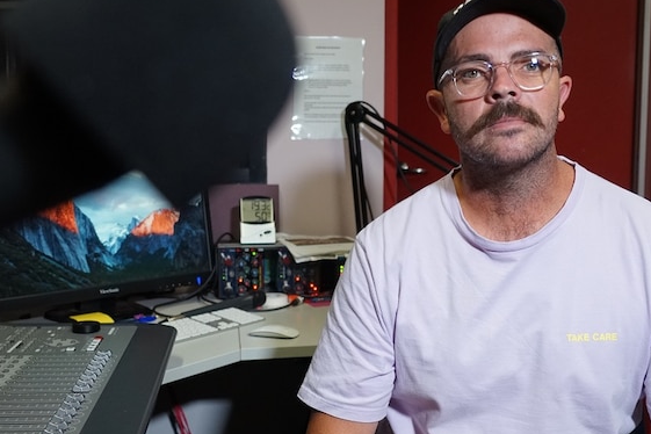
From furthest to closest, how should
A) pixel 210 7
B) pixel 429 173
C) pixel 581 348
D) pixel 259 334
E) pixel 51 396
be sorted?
1. pixel 429 173
2. pixel 259 334
3. pixel 581 348
4. pixel 51 396
5. pixel 210 7

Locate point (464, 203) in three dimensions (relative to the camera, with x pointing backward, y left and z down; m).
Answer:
(-1.28, -0.28, -0.03)

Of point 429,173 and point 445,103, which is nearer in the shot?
point 445,103

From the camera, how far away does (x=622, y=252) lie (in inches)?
46.5

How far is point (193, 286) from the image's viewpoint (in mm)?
1991

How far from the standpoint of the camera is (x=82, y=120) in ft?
0.81

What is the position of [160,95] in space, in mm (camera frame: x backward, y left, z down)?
(-254, 65, -48)

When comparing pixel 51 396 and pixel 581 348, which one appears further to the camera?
pixel 581 348

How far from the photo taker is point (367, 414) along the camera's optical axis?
3.81 ft

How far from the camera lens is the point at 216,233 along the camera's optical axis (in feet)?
7.24

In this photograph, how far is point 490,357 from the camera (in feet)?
3.75

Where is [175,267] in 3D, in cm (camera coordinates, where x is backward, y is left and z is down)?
(-184, 43, 15)

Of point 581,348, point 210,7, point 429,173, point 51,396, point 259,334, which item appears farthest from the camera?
point 429,173

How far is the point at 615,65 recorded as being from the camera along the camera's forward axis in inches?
108

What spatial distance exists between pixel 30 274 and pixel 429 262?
0.96 metres

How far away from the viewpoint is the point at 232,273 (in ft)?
6.31

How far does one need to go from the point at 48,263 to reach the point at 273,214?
75 cm

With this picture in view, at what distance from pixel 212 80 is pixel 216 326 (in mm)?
1426

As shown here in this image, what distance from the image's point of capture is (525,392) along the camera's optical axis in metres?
1.14

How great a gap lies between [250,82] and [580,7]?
2865mm

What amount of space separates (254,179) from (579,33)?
1.67m

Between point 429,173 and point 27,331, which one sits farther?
point 429,173

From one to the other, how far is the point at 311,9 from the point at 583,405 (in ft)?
5.38
